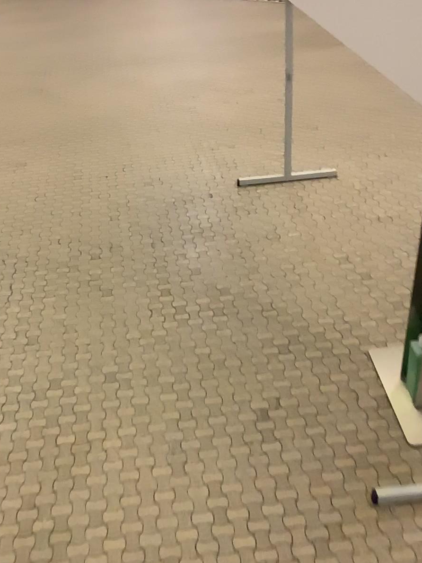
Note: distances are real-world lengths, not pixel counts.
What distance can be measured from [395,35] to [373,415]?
933mm

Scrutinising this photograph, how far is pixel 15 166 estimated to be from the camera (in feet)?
11.7

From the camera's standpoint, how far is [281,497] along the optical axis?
1.72m

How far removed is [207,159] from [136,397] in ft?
5.71

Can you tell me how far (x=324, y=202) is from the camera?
3063 mm

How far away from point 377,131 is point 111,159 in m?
1.30

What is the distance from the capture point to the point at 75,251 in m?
2.79

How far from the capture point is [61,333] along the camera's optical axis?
2327mm

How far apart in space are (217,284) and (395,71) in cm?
96

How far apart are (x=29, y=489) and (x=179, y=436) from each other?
386 millimetres

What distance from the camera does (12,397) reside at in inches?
81.3

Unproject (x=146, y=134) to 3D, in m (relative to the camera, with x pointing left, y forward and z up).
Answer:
(0.33, 3.87, 0.75)

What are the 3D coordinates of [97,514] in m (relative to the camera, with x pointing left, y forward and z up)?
(0.26, 1.69, -0.53)

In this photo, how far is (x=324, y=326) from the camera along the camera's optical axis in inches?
90.0

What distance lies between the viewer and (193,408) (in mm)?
1991

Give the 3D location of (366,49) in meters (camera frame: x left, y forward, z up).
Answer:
(-0.41, 1.99, 0.61)

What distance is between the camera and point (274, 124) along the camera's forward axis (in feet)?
13.0
